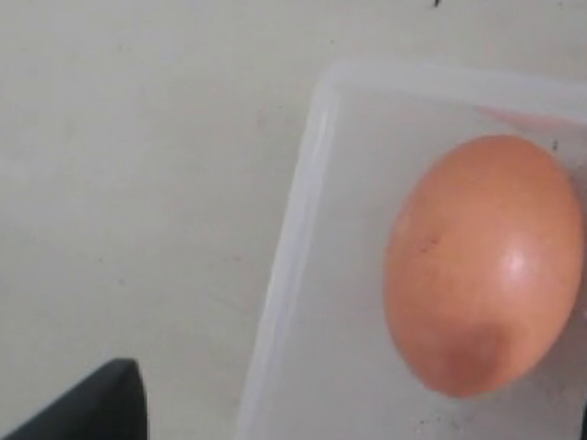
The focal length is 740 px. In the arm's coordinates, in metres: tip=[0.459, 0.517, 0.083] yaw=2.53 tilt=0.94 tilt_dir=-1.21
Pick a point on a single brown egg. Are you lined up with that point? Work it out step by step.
Single brown egg: at (484, 263)
Spot straight below the gripper: (515, 397)
Gap right in the picture ≈ 0.002 m
Gap up in the picture ≈ 0.026 m
Picture right, in the arm's axes = (cos(yaw), sin(yaw)) = (cos(2.53), sin(2.53)) = (-0.819, 0.574)
Picture up, in the arm's axes = (-sin(yaw), cos(yaw)) = (-0.574, -0.819)
Move = gap right × picture right + gap up × picture up = 0.002 × (-0.819, 0.574) + 0.026 × (-0.574, -0.819) = (-0.017, -0.020) m
Goal = tip + move = (0.459, 0.517) + (-0.017, -0.020) = (0.442, 0.497) m
Distance to move = √((-0.017)² + (-0.020)²) = 0.026 m
Lined up (within 0.02 m)? 0.026 ≥ 0.02, so no
